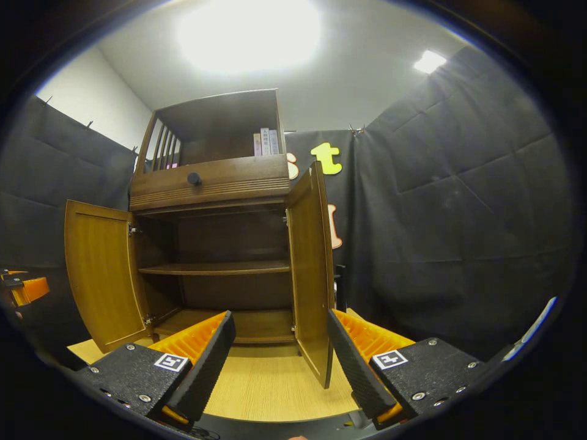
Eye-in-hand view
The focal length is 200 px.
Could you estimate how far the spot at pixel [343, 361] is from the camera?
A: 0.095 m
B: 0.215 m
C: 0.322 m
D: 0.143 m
A

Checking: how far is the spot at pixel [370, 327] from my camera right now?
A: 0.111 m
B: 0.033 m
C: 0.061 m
A

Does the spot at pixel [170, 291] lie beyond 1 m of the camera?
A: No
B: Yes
A

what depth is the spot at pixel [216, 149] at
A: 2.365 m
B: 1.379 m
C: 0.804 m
C

